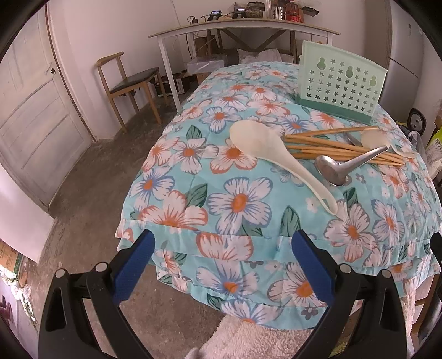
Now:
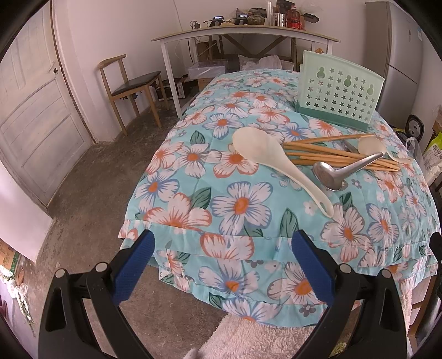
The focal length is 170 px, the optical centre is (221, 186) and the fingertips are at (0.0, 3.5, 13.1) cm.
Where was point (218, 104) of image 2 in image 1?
[215, 98]
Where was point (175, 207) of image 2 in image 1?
[170, 205]
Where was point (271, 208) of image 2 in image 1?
[271, 205]
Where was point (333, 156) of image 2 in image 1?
[336, 150]
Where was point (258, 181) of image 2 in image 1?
[257, 176]
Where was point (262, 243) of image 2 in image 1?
[261, 243]
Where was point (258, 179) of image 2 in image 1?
[258, 174]
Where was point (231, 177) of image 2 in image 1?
[228, 173]
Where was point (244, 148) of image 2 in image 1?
[242, 142]
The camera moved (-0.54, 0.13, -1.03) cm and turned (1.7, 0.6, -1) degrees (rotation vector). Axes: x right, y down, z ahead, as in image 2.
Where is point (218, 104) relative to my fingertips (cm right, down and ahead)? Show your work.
Match in image 1: (215, 98)
Lens distortion: too large to triangulate
Estimated depth ≈ 30.3 cm
Right of the camera ≈ -0.6 cm
Down from the camera ≈ -15.8 cm
From the fingertips = (right, down, depth) - fingertips = (-0.6, -15.8, 30.3) - (0.0, 3.5, 13.1) = (-0.6, -19.3, 17.2) cm
Is that point where the fingertips would close? no
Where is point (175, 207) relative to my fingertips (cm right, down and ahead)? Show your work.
Match in image 1: (170, 205)
Lens distortion: small
Without the rotation = (170, 205) rotated by (-1.7, -0.6, 1) degrees = (167, 209)
Shift in x = 167 - 175 = -8 px, too small to triangulate
Estimated depth ≈ 18.7 cm
Right of the camera ≈ -5.2 cm
Down from the camera ≈ 2.4 cm
From the fingertips = (right, down, depth) - fingertips = (-5.2, 2.4, 18.7) - (0.0, 3.5, 13.1) = (-5.2, -1.1, 5.6) cm
Is that point where the fingertips would close? no
